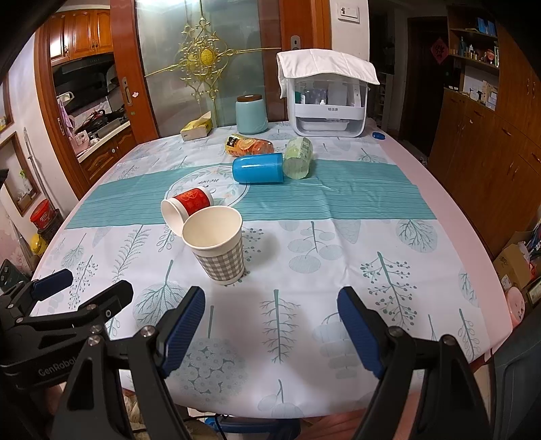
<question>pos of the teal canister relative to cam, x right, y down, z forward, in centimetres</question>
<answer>(-6.3, -37.8, 63.2)</answer>
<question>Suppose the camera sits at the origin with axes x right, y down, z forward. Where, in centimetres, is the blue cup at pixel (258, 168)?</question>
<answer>(-2.6, -12.6, 39.6)</answer>
